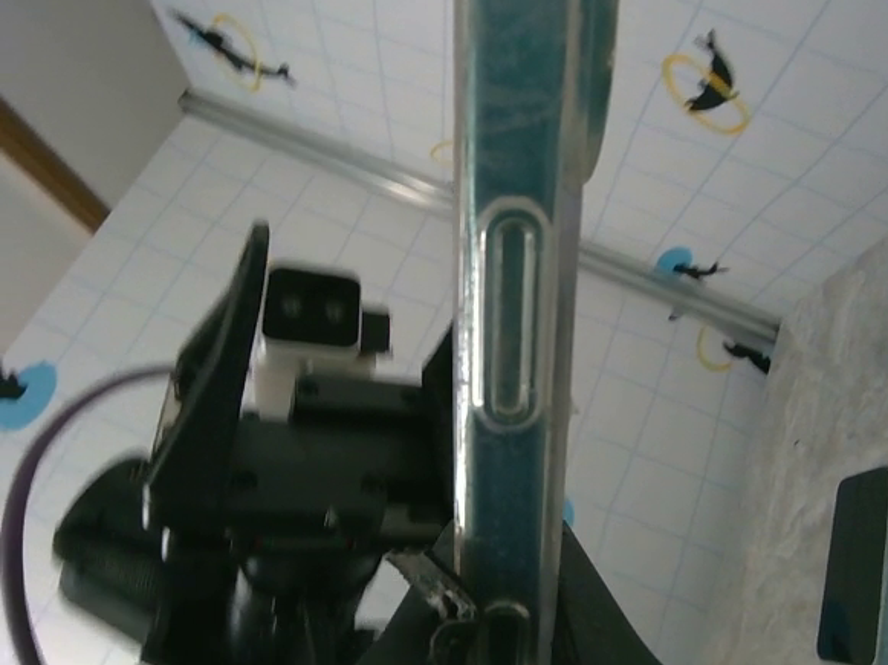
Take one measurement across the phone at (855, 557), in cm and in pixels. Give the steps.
Real size ≈ 14.2 cm
Edges: (845, 662), (864, 472)
Size in the image = √((864 − 845)² + (662 − 472)²) = 191 px
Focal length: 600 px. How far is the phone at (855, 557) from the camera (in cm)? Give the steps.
Distance from the camera = focal length × real size / size in the image = 600 × 14.2 / 191 = 44.6 cm
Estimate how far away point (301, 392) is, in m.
0.221
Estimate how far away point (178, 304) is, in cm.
81.8
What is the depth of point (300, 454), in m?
0.201
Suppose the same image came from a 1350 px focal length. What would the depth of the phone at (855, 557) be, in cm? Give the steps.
Distance from the camera = focal length × real size / size in the image = 1350 × 14.2 / 191 = 100.4 cm
